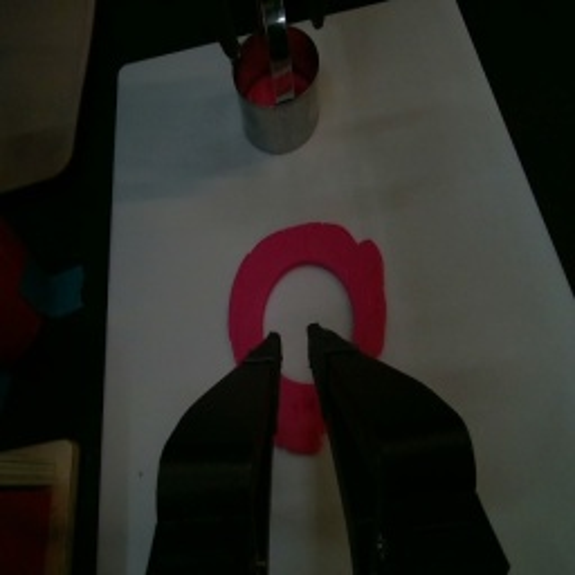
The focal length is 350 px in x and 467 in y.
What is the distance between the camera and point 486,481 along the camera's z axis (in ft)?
0.559

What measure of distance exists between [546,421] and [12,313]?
282mm

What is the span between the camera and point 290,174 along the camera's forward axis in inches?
9.15

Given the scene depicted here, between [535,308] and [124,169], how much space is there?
26.7 centimetres

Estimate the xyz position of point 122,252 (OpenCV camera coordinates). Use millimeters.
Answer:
(-106, -17, 224)

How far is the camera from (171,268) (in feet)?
0.722

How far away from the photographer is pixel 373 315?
0.192 m

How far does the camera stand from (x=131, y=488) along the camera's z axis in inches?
7.14

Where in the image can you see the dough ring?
[306, 302]

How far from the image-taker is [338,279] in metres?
0.205

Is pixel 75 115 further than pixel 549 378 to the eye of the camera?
Yes

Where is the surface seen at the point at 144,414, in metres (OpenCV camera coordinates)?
(-0.080, 0.053, 0.194)

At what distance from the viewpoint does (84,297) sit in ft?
0.706

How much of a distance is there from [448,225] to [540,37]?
0.143m

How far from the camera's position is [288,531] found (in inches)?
6.57

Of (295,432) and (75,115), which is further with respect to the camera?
(75,115)

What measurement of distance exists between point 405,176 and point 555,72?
0.413 ft
